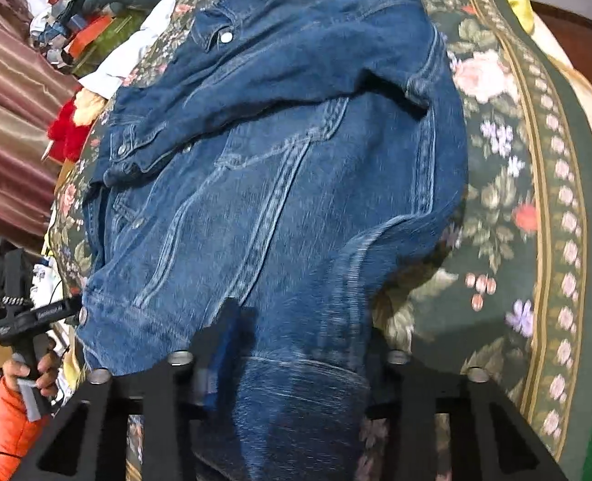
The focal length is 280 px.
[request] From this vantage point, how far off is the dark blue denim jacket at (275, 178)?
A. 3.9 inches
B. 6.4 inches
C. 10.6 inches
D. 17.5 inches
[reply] B
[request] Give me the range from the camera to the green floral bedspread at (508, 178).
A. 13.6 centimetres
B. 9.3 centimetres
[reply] A
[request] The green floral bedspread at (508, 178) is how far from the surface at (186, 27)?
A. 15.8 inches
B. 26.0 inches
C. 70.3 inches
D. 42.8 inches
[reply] B
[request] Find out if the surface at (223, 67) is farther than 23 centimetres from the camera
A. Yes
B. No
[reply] A
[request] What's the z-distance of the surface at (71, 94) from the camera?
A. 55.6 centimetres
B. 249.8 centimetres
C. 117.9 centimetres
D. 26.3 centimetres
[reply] C
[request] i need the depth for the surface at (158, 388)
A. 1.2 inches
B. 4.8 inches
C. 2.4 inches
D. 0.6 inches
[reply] C
